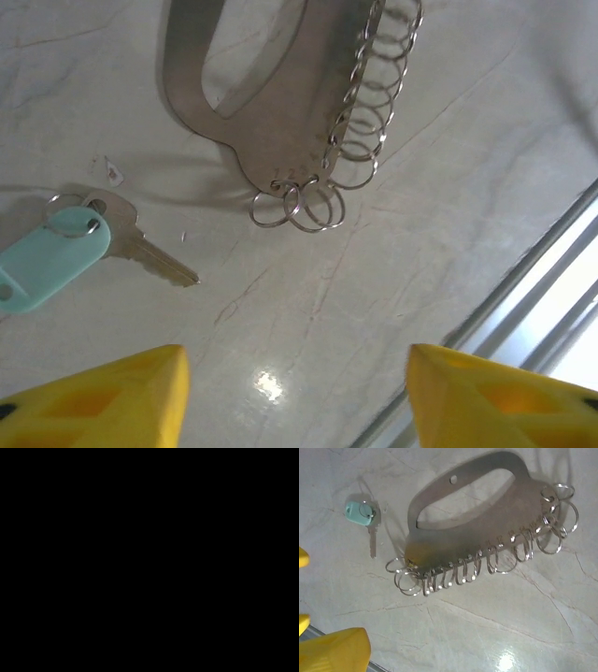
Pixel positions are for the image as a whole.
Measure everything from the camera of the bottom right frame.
After a 30 centimeters push forward along its pointing axis, is the end effector still shy of the key at [359, 513]? Write 1 for yes and 0 for no.
Answer: 0
how far left or right do the fingers have to go to be in line with the key at [359, 513]
I need it in centimeters.
Answer: 13.7 to the left
